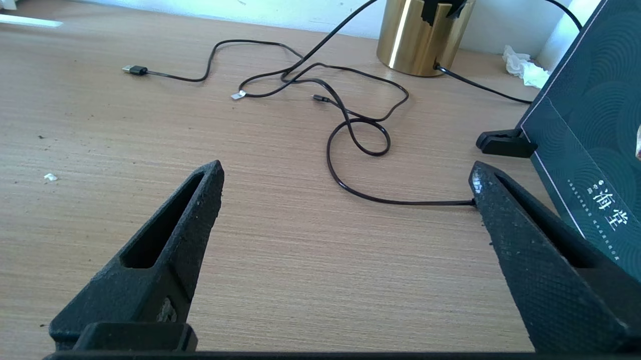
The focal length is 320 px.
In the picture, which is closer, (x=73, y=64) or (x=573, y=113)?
(x=573, y=113)

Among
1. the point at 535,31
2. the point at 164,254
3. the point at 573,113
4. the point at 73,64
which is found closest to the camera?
the point at 164,254

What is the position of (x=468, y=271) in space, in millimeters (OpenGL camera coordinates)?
(132, -81, -290)

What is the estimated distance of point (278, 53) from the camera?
521 mm

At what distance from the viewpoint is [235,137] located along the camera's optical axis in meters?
0.379

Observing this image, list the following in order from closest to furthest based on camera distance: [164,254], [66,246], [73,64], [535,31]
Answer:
[164,254]
[66,246]
[73,64]
[535,31]

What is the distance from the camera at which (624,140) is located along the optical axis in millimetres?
275

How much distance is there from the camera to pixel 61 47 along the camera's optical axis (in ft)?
1.553

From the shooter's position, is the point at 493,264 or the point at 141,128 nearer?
the point at 493,264

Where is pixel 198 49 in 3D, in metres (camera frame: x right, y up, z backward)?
(-0.192, 0.205, -0.505)

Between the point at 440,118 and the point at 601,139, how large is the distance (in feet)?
0.587

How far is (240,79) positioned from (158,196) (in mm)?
222

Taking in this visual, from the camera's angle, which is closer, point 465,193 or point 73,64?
point 465,193

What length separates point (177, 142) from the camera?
1.193 feet

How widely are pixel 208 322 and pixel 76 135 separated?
0.884ft

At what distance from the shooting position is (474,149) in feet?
1.332

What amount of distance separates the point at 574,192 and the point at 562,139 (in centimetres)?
6.4

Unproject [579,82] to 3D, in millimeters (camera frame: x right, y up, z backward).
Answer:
(270, 103, -338)

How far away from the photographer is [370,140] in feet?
1.307

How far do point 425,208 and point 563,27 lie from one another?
0.453 meters

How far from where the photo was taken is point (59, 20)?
1.729 ft

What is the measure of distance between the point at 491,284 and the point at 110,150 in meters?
0.399

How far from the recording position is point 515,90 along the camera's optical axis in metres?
0.510
